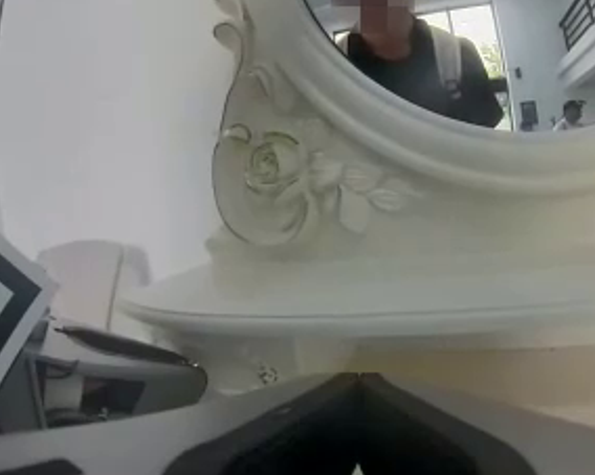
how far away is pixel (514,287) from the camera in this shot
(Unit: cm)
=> 15.8 cm
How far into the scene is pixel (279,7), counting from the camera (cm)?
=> 26.5 cm
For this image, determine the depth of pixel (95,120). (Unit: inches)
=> 20.8 in
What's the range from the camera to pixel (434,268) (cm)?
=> 24.3 cm
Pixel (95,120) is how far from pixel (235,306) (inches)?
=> 20.4 in
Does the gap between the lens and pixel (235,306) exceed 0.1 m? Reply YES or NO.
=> YES
